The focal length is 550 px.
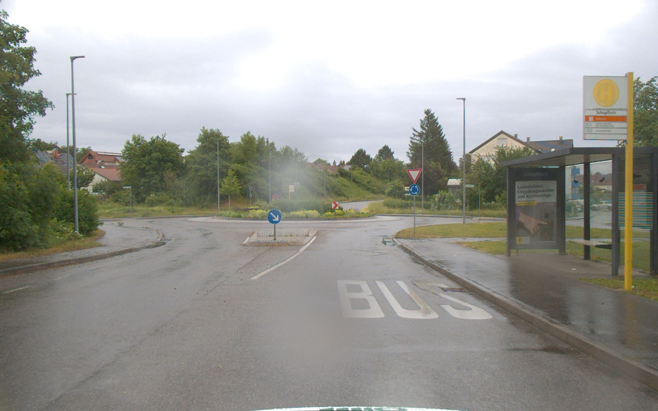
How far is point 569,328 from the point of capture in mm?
6621

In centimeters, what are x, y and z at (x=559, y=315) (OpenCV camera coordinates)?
(301, 144, 738)

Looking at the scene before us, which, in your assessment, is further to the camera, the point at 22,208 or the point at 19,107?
the point at 19,107

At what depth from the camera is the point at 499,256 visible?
15.4 meters

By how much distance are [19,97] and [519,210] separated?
2239cm

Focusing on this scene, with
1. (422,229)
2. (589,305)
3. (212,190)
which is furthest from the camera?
(212,190)

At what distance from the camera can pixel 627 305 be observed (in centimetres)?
774

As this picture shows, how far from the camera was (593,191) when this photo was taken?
1398 centimetres

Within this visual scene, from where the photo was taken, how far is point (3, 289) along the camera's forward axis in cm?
1126

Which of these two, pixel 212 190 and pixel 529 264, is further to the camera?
pixel 212 190

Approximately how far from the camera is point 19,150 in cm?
2602

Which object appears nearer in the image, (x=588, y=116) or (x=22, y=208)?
(x=588, y=116)

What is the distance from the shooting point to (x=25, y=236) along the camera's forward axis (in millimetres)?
17046

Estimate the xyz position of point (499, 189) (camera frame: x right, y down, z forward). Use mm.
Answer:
(19637, -1470, 66007)

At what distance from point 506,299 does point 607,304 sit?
1426mm

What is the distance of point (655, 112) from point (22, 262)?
20619mm

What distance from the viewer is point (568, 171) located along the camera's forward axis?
15.3 metres

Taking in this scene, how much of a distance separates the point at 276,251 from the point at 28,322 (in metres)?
12.5

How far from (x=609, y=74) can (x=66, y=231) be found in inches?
925

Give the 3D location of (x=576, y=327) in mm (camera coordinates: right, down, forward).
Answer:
(2946, 1449, 6730)

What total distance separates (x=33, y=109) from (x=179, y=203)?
52.8 metres

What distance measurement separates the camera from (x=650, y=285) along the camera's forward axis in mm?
9718

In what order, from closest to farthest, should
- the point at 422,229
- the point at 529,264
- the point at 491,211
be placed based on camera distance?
1. the point at 529,264
2. the point at 422,229
3. the point at 491,211
